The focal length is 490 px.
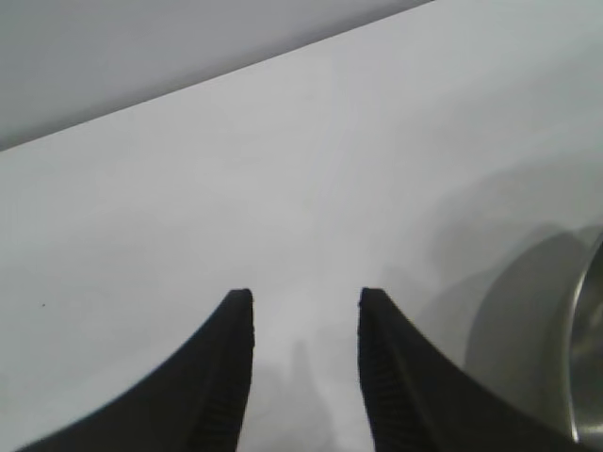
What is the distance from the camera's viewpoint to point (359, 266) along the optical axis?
11.42 inches

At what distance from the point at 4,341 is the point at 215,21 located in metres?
0.226

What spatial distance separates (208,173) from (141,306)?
0.301 feet

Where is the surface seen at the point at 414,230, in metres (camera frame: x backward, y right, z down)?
(-0.301, 0.066, 0.010)

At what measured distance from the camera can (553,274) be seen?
292 mm

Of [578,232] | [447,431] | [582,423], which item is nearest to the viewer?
[447,431]

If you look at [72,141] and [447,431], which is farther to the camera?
[72,141]

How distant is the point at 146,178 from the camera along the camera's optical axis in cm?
31.0

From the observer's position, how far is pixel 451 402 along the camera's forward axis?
0.239 feet

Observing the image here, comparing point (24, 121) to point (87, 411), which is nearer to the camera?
point (87, 411)

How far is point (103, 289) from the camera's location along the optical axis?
28.0 centimetres

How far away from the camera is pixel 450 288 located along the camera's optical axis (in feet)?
0.939

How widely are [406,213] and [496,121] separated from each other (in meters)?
0.098

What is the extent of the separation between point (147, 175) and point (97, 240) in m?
0.050

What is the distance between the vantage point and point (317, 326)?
0.275 meters

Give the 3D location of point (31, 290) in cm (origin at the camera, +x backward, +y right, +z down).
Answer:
(-27.8, -15.6, 4.4)

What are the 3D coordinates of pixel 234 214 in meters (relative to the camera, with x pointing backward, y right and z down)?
(-0.302, -0.046, 0.000)

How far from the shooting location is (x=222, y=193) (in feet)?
1.009

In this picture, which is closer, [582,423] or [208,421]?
[208,421]

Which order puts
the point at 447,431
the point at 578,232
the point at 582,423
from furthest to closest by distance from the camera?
the point at 578,232
the point at 582,423
the point at 447,431

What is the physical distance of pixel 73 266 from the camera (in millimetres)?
285

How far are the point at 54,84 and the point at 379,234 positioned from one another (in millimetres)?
220

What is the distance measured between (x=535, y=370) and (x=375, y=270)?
0.332 feet
